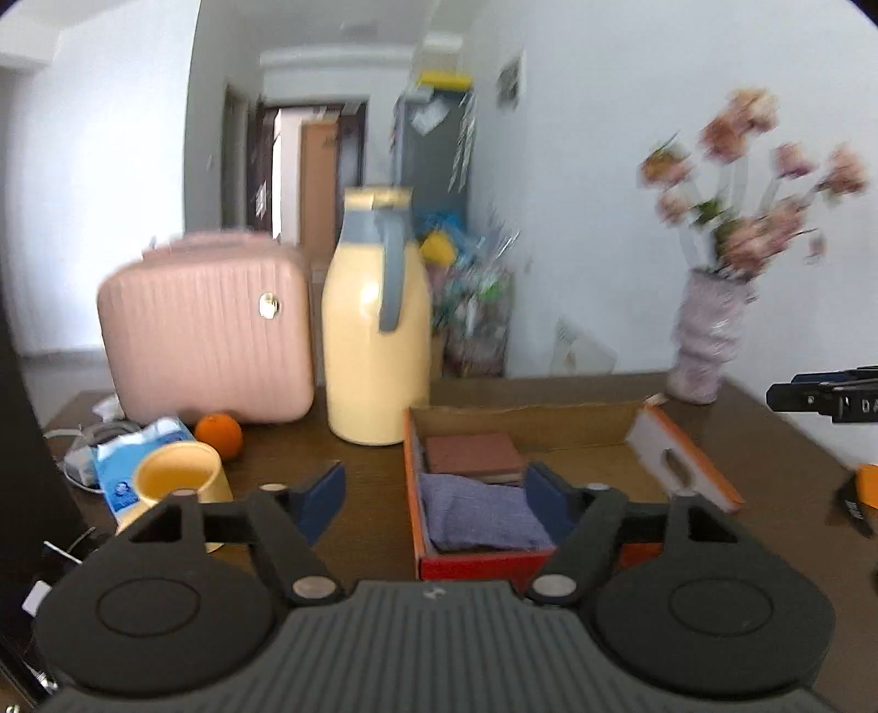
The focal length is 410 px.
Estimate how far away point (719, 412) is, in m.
0.642
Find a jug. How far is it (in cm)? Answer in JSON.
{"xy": [375, 329], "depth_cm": 46.1}
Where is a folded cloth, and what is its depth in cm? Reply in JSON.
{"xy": [478, 513], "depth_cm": 36.7}
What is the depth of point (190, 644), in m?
0.039
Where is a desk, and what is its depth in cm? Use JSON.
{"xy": [357, 494], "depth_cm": 43.9}
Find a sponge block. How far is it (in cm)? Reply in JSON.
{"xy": [472, 454], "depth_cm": 46.5}
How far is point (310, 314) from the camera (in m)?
0.507
